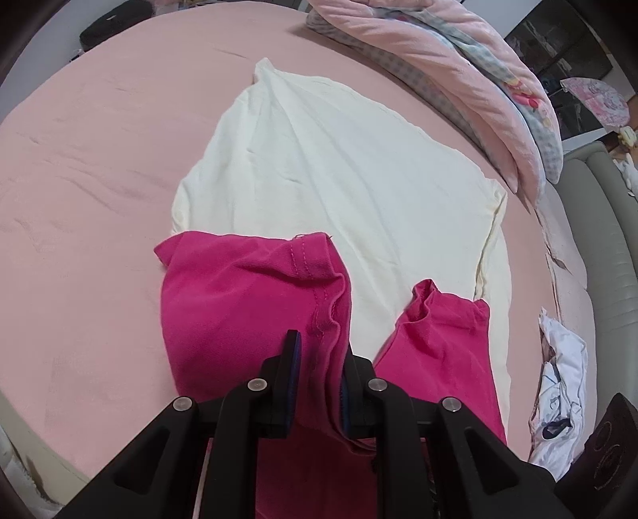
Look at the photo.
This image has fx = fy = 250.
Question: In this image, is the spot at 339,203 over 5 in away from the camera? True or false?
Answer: True.

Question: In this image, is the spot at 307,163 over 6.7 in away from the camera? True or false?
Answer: True.

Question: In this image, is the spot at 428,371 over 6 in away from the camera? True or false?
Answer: True.

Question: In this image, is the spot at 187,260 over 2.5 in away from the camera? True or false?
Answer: True.

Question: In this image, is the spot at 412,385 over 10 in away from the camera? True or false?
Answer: False.

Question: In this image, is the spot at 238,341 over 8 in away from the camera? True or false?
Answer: False.

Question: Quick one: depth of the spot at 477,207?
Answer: 14.6 in.

